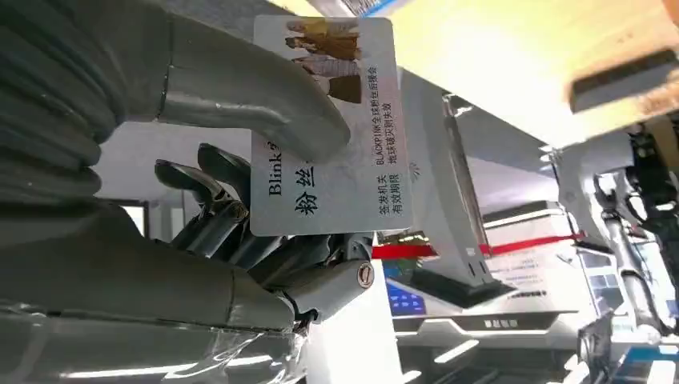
Say the depth of the surface at (457, 305). ~1.12 meters
Say the depth of the surface at (632, 219). ~1.77 meters
Say the depth of the surface at (421, 89). ~1.53 meters
Say the depth of the surface at (581, 188). ~3.06 meters
Say the depth of the surface at (410, 278). ~1.30 meters
Say the depth of the surface at (634, 254). ~1.77 meters
Less than 0.9 meters between the lens and the surface at (625, 210)? no
Distance from the surface at (581, 188) to the surface at (632, 219)? ~1.44 meters
